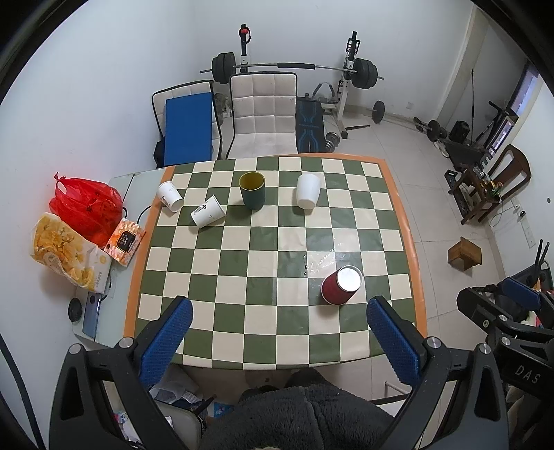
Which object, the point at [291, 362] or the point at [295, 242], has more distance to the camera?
The point at [295, 242]
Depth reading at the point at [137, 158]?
Approximately 968 mm
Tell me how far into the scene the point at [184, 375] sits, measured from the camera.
Approximately 932 mm
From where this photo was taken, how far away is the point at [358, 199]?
Approximately 693 mm
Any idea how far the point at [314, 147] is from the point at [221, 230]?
Approximately 1384 mm
